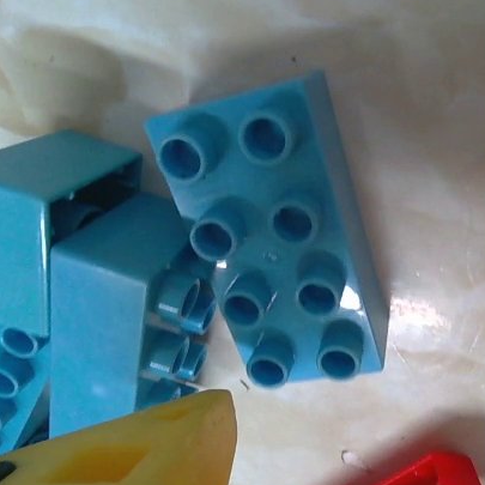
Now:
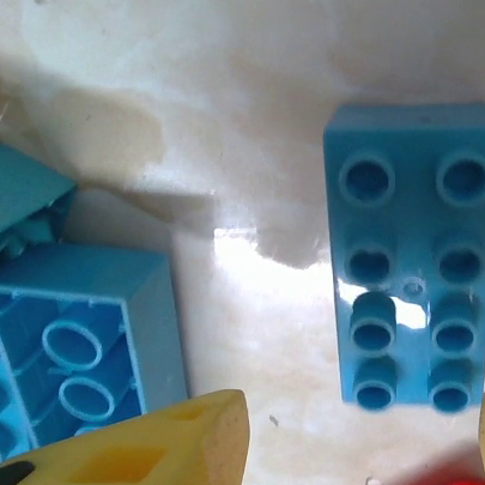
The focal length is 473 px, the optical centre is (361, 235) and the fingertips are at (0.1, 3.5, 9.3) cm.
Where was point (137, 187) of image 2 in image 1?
[104, 130]
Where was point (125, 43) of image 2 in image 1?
out of view
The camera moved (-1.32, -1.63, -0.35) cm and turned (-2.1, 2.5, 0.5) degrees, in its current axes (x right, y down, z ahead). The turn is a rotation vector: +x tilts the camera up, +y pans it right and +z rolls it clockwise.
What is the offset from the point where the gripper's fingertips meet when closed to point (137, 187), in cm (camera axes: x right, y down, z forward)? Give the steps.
Match in image 1: (104, 130)
Lens distortion: small
Corrected for the turn = (104, 130) rotated by (2.1, -2.5, -0.5) degrees = (73, 111)
Disparity in y = 111 - 187 = -76 px
Pixels from centre = 111 - 235 = -124 px
Depth = (focal length × move down - pixels from centre × move ahead) / disparity = (473 × (-1.63) - (-124) × (-0.35)) / (-76) = (-770.99 - 43.4) / (-76) = -814.39 / (-76) = 10.7 cm
Right of the camera = (x - centre x) × depth / focal length = (137 - 361) × 10.7 / 473 = -5.1 cm
Down from the camera = (y - centre y) × depth / focal length = (187 - 235) × 10.7 / 473 = -1.1 cm
Offset = (right, down, depth) - fingertips = (-5.1, -1.1, 10.7) - (0.1, 3.5, 9.3) = (-5.2, -4.6, 1.4) cm
Between the fingers? no
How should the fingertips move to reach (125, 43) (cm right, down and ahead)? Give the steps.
Match in image 1: out of view, so can't triangulate
Depth by eye ≈ 9.3 cm
Right of the camera = (x - centre x) × depth / focal length = (125 - 361) × 9.3 / 473 = -4.6 cm
Down from the camera = (y - centre y) × depth / focal length = (43 - 235) × 9.3 / 473 = -3.8 cm
Offset = (right, down, depth) - fingertips = (-4.6, -3.8, 9.3) - (0.1, 3.5, 9.3) = (-4.7, -7.3, 0.0) cm
Between the fingers? no
